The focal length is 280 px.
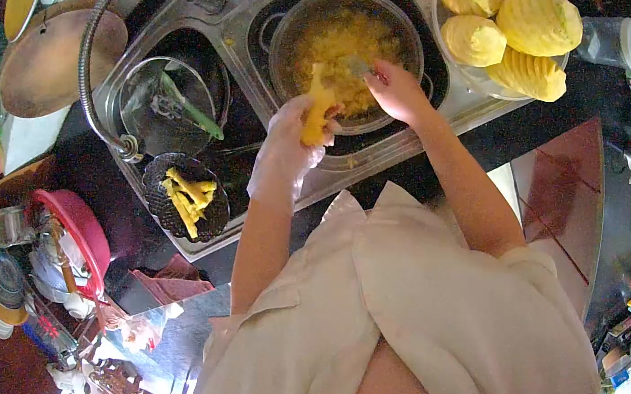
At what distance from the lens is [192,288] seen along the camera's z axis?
2.190 ft

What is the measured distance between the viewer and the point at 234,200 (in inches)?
21.07

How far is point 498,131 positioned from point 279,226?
1.255 feet

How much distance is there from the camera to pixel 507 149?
38.9cm

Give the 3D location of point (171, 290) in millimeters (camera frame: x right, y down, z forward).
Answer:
(-418, 265, 688)

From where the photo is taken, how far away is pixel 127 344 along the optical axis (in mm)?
1118

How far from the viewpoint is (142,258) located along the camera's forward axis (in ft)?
2.184

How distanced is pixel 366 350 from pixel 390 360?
0.021 metres

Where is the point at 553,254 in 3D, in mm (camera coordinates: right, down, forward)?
(828, 203, 688)

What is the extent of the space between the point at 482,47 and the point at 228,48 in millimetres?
381

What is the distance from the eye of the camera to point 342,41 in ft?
1.513

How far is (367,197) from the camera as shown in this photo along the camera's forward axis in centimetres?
47.0

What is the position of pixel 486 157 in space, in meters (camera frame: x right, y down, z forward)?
(0.289, -0.068, 0.405)

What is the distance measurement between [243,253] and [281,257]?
2.20 inches

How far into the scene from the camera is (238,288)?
1.253ft

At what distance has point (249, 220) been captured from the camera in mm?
385
